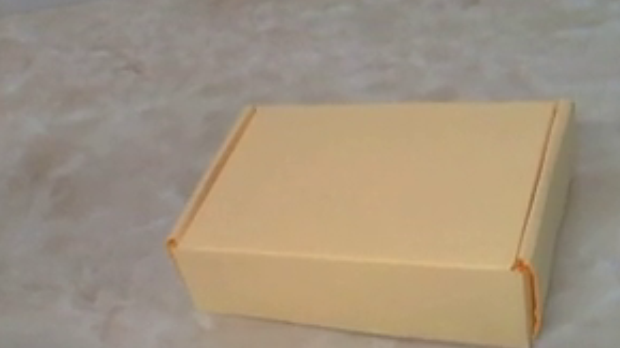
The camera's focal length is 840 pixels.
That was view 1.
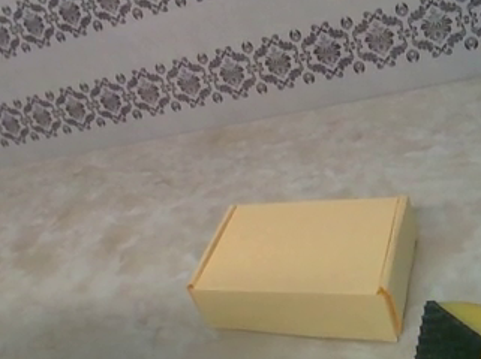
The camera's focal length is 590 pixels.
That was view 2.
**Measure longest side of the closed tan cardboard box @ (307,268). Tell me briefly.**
About 6.1 inches.

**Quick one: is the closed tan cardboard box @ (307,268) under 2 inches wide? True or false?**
false

